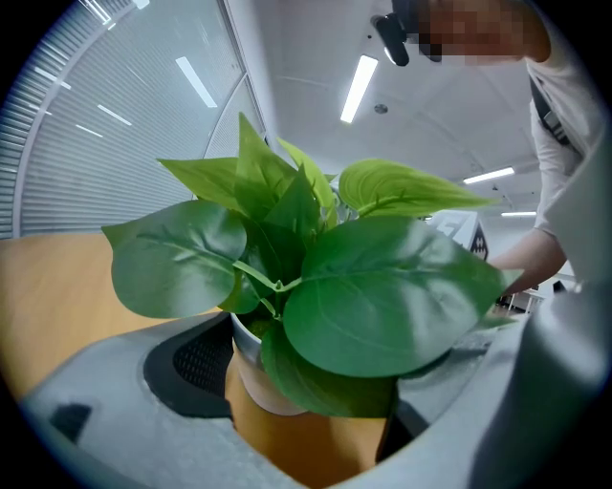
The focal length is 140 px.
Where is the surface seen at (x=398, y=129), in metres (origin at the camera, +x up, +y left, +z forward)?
(2.285, -1.846, 2.191)

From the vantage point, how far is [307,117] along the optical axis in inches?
98.46

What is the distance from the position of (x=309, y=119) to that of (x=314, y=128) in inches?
9.14

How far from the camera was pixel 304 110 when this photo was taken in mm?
2319

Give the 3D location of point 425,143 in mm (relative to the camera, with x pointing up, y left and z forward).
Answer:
(2097, -2513, 2203)

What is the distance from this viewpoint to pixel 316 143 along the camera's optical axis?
9.810 feet

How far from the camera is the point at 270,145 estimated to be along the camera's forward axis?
96.55 inches

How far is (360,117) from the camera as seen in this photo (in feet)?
7.334

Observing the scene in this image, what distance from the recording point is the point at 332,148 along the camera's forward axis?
302.2 centimetres

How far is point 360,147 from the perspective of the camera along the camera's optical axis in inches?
115.41

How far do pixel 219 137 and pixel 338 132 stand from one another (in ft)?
8.778

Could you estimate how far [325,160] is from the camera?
312.5 cm

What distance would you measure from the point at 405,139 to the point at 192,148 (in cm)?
366.3

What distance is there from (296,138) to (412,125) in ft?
8.168

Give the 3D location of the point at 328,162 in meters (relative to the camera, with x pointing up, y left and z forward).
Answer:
(1.868, -0.504, 3.138)

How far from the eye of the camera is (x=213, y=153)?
1065 mm

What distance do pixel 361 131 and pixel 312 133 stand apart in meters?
1.104
